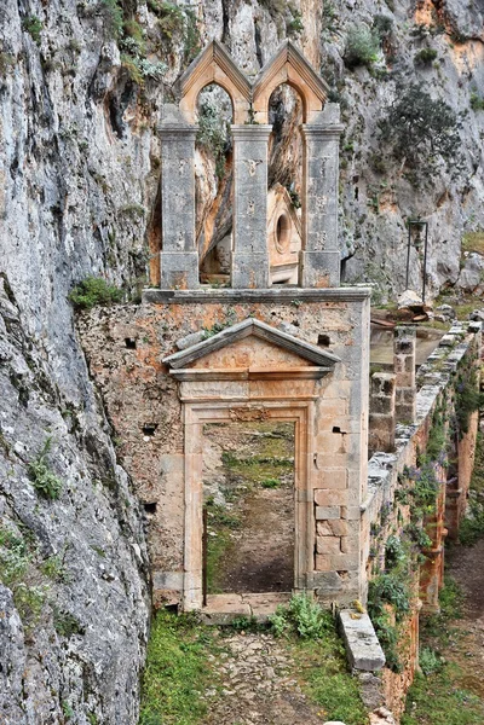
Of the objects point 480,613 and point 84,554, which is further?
point 480,613

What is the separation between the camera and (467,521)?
1973 cm

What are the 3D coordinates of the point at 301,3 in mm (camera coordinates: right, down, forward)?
(1772, -10652, 23891)

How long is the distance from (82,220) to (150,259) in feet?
18.1

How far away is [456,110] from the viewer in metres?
43.3

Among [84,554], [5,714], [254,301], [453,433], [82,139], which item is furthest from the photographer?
[453,433]

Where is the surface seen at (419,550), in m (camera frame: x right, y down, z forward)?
(3.02, 3.21, 13.77)

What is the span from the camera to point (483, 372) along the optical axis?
25688mm

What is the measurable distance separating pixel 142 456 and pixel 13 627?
4.23 metres

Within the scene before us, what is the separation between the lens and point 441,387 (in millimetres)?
17234

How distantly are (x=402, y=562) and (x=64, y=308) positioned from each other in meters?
5.98

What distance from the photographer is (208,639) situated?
28.1 ft

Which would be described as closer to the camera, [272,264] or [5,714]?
[5,714]

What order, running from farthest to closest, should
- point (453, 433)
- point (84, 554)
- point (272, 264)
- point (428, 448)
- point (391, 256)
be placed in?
point (391, 256), point (272, 264), point (453, 433), point (428, 448), point (84, 554)

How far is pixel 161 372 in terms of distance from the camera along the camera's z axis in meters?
8.65

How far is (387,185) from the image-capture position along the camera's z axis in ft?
122

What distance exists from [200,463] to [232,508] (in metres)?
4.54

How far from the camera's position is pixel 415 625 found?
41.3 feet

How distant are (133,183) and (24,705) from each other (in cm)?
1166

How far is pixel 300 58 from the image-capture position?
845 cm

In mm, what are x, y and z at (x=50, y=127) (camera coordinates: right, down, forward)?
(-2208, -2710, 9297)

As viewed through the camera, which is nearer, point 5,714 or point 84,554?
point 5,714

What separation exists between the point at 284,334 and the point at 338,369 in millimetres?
741
